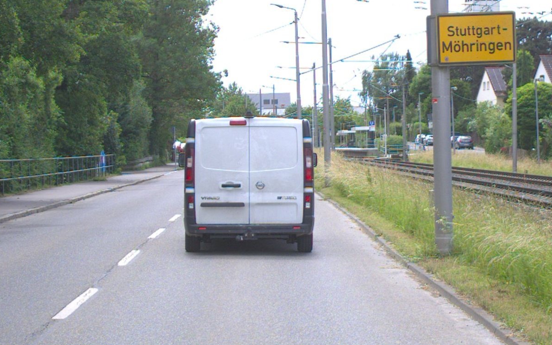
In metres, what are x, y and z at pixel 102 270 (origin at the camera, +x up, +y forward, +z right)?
(-1.19, 19.28, -2.12)

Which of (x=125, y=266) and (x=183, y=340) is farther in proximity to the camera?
(x=125, y=266)

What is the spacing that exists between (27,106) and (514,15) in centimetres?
3474

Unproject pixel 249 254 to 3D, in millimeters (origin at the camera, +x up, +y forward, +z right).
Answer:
(-1141, 22059, -373)

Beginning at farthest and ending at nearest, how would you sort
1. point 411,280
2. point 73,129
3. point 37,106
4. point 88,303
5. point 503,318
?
point 73,129 → point 37,106 → point 411,280 → point 88,303 → point 503,318

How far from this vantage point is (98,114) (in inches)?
3014

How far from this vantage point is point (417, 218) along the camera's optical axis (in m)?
27.9

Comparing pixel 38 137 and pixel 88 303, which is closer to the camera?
pixel 88 303

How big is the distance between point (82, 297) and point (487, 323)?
4474 mm

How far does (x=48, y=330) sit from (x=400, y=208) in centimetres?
1884

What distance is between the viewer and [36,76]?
53.0m

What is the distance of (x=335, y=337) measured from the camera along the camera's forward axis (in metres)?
12.8

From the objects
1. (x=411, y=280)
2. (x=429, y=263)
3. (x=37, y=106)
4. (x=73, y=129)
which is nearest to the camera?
(x=411, y=280)

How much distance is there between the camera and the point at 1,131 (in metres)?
47.3

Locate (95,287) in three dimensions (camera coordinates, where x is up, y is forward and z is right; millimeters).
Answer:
(-1248, 17280, -1975)

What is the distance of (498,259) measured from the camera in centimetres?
1730

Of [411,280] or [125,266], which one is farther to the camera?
[125,266]

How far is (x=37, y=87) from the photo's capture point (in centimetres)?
5376

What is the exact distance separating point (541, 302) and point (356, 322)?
167 centimetres

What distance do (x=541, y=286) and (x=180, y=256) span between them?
8.16 meters

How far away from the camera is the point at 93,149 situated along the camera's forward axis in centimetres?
7426

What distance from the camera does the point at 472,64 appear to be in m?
19.9

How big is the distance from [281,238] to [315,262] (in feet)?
2.24
